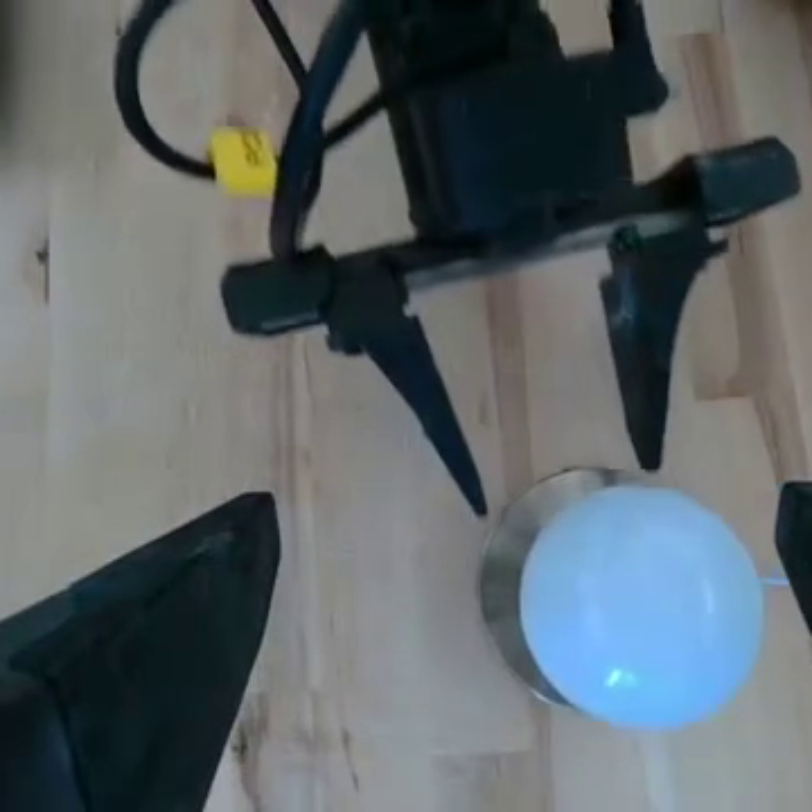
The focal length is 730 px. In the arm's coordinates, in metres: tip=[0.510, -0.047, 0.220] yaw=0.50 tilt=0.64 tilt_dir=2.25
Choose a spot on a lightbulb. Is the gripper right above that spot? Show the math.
Lightbulb: pixel (641, 601)
Where the gripper would land: (540, 562)
Error right in the image ≈ 0.023 m
Error up in the image ≈ -0.009 m
Image right, in the arm's axes = (cos(yaw), sin(yaw)) = (cos(0.50), sin(0.50)) = (0.878, 0.479)
Image up, in the arm's axes = (-sin(yaw), cos(yaw)) = (-0.479, 0.878)
Move = error right × image right + error up × image up = 0.023 × (0.878, 0.479) + (-0.009) × (-0.479, 0.878) = (0.025, 0.003) m
Goal = tip + move = (0.510, -0.047) + (0.025, 0.003) = (0.535, -0.044) m
Distance to move = √(0.025² + 0.003²) = 0.025 m
Lined up (within 0.02 m)? 0.025 ≥ 0.02, so no
